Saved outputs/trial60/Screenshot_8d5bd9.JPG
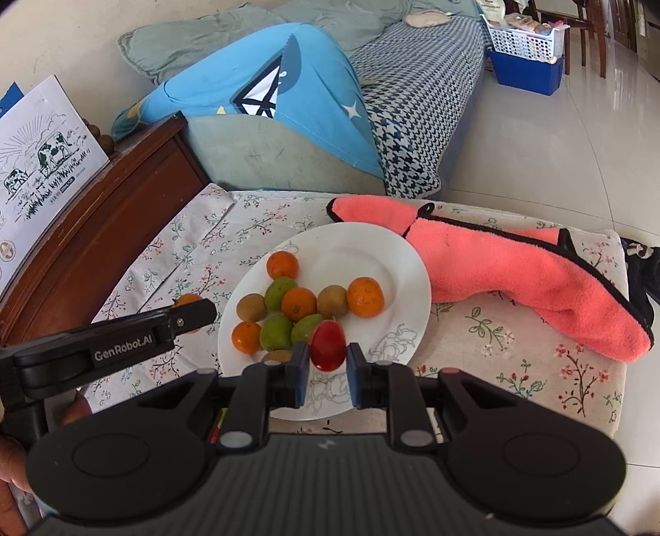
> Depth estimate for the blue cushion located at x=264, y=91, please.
32.3 cm.
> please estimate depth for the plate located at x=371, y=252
29.3 cm.
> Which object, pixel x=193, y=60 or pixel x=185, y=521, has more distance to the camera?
Pixel x=193, y=60.
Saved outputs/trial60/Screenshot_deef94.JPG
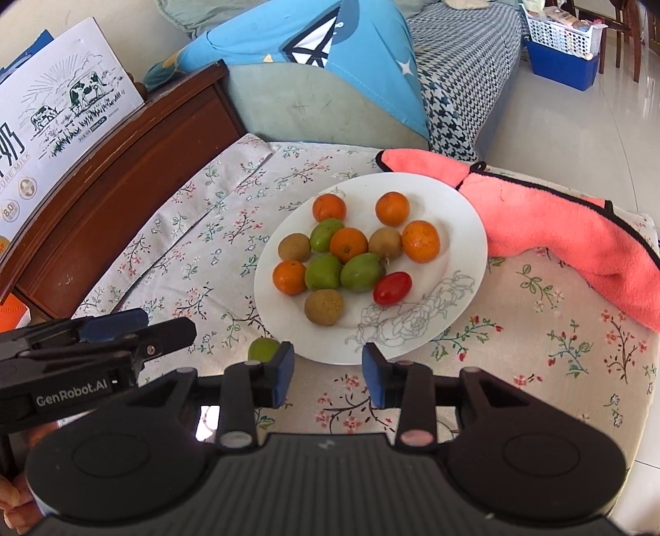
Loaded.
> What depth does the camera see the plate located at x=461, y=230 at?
23.3 cm.
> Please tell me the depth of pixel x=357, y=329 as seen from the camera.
21.9 cm.
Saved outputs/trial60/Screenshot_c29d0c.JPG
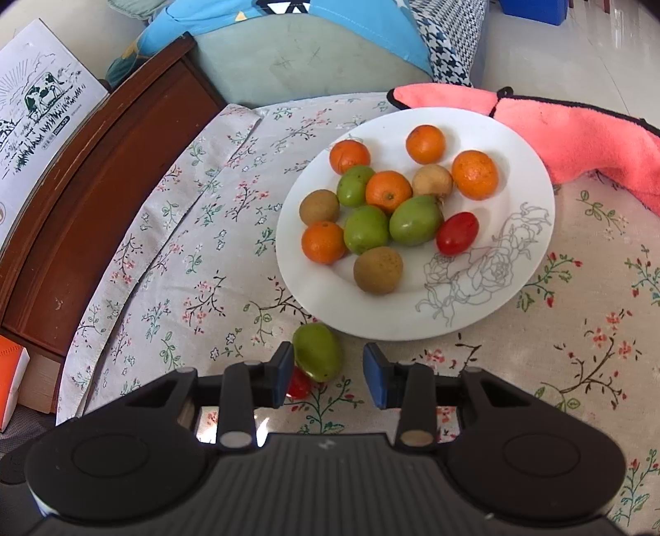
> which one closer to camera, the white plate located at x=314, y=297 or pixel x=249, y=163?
The white plate located at x=314, y=297.
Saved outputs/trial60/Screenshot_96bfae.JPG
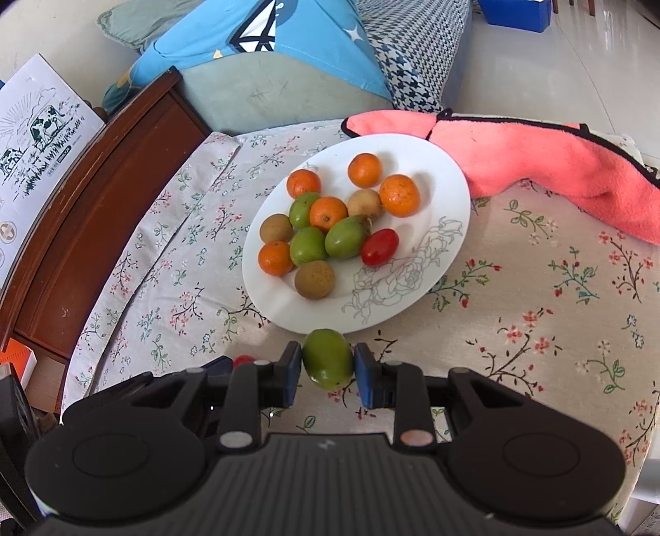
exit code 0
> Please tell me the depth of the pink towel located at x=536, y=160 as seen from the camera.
17.1 cm.
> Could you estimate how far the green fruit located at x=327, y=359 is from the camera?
12.7 cm.
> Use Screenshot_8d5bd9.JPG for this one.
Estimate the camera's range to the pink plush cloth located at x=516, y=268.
19.5 cm.
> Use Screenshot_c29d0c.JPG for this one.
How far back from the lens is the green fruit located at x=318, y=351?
16.8 cm.
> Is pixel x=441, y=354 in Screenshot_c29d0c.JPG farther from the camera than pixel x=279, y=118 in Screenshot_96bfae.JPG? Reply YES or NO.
NO.
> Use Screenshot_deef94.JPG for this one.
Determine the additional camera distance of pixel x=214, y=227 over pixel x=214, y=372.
13.7 cm.
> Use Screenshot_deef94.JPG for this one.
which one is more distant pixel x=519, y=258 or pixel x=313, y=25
Pixel x=313, y=25.
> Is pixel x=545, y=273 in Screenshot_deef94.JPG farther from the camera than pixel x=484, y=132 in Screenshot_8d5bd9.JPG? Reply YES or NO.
NO.
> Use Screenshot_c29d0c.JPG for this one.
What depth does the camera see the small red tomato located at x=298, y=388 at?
17.3 cm.
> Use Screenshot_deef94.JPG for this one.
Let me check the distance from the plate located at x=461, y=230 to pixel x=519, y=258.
5.7 cm.
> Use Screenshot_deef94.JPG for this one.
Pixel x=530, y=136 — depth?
81.0 cm.
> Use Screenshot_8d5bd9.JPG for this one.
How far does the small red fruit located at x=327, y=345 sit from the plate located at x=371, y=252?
17.4 cm.
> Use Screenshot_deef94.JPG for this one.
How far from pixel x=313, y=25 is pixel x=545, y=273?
36.1 cm.
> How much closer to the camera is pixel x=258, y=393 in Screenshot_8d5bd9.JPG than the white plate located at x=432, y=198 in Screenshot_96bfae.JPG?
14.5 cm.
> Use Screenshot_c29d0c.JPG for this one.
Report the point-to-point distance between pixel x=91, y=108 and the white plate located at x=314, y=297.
40.7 cm.
